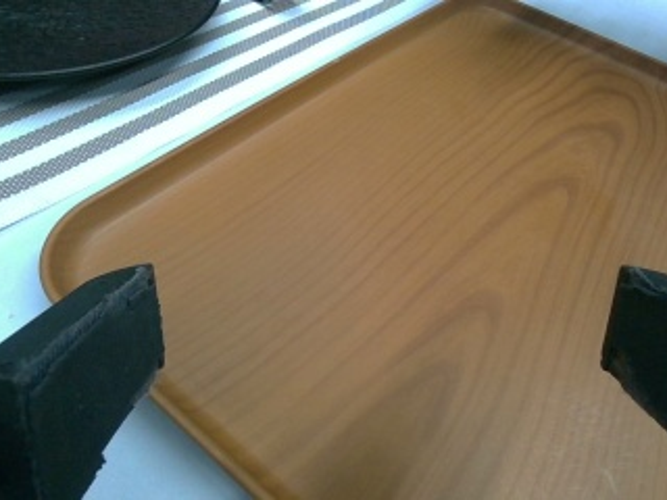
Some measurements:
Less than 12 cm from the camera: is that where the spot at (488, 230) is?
No
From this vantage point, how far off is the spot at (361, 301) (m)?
0.175 m
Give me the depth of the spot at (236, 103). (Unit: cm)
24.9 cm
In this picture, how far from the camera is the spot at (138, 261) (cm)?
17.4 cm
